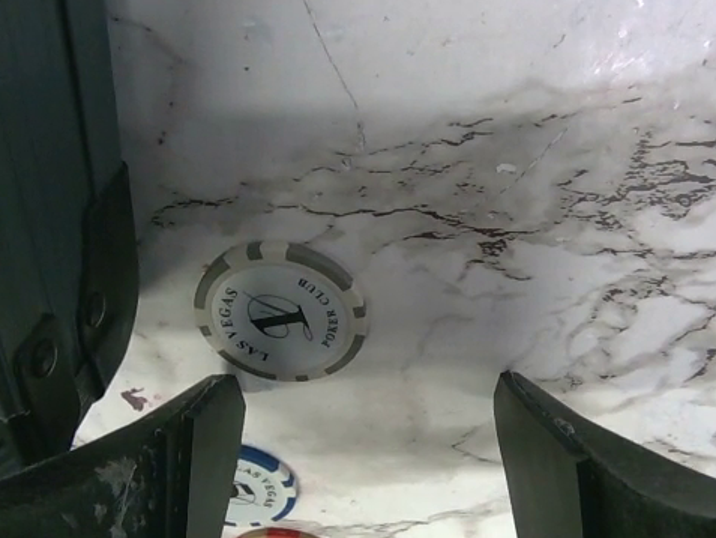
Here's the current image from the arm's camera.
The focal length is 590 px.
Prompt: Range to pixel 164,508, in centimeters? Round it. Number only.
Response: 10

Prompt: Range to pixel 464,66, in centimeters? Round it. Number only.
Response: 10

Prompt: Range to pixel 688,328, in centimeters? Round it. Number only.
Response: 13

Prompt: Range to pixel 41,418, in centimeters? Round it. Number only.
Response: 9

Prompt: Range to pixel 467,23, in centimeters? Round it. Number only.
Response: 10

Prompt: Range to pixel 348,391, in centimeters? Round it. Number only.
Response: 15

